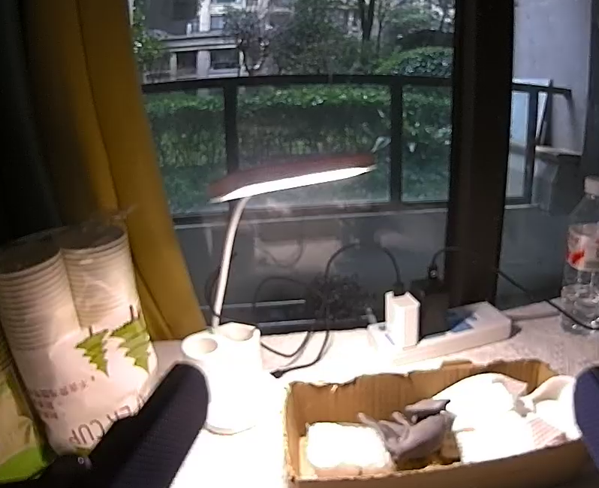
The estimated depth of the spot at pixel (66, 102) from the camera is 0.433 m.
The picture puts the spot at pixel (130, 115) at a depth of 0.472 m.
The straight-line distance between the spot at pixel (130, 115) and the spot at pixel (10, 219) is 0.185 m.
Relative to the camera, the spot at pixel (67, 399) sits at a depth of 0.360 m.
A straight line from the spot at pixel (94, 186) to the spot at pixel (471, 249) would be 0.539 m long.
